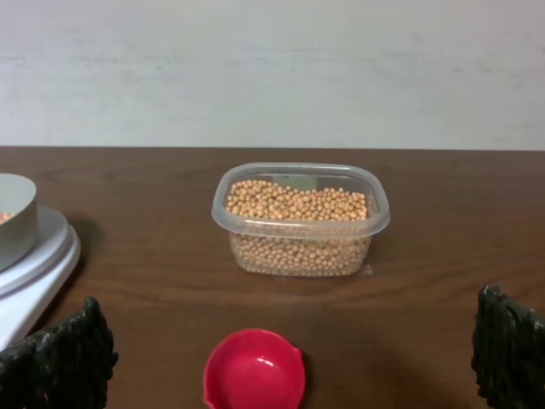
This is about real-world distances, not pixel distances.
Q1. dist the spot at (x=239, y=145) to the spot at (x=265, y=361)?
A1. Close to 16.7 in.

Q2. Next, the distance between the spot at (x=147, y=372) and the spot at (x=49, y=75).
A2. approx 19.8 in

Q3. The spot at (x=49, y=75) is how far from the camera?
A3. Looks like 22.4 in.

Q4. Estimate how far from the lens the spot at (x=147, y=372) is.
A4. The depth is 10.7 in.

